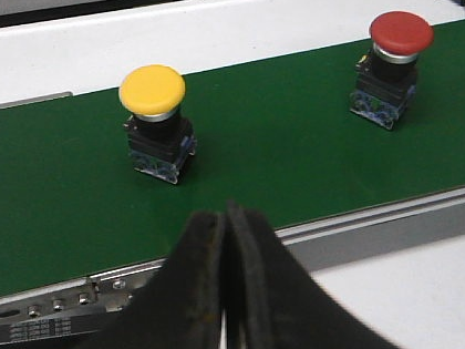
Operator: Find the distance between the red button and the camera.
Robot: That's 337 millimetres.
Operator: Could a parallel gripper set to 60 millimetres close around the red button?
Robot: Yep
